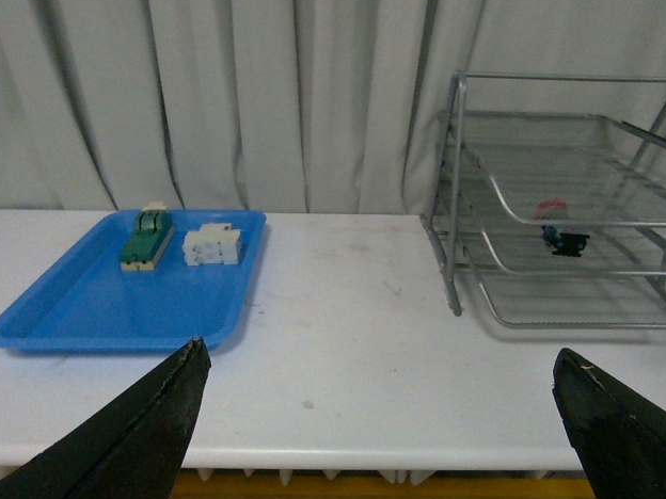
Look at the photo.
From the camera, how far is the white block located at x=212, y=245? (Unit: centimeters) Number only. 60.8
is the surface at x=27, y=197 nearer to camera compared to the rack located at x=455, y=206 no
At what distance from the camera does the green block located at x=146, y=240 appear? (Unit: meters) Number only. 0.623
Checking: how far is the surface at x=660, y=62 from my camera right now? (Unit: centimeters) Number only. 61.3
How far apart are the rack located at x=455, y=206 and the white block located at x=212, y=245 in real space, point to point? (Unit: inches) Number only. 13.3
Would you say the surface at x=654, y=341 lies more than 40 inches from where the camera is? no
